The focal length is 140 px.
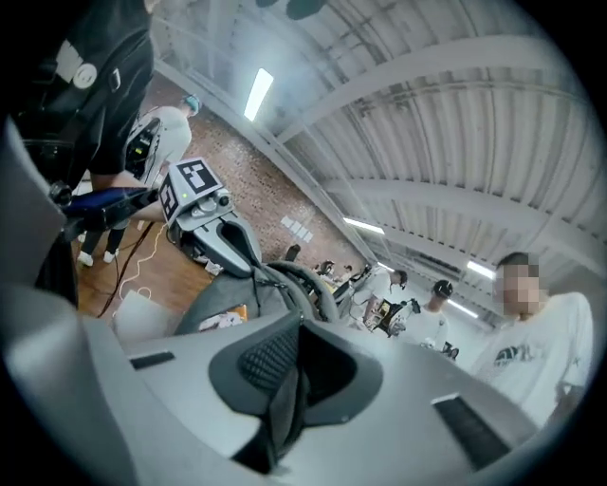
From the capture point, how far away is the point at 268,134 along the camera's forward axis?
8.244 ft

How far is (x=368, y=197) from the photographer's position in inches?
117.91

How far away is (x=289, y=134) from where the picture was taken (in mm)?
2206

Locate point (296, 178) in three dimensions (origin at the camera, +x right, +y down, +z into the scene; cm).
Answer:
(-15.4, -157.3, 342.3)

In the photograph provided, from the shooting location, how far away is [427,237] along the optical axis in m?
2.637

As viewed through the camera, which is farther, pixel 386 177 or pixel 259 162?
pixel 259 162

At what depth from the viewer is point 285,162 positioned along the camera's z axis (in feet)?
10.408

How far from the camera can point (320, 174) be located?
3.532 m

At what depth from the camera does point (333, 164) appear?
88.39 inches

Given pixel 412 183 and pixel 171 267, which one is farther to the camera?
pixel 412 183

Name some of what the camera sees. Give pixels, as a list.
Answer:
- thin dark strip [285, 403]

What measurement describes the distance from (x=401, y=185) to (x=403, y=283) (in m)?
1.480

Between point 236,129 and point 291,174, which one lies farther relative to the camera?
point 291,174

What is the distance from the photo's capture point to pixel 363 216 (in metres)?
3.858

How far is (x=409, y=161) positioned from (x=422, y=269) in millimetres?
3102

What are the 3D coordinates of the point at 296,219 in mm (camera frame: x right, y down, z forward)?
(-173, -616, 3990)

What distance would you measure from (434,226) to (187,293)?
160.99 inches

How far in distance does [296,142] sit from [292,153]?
33.0 cm
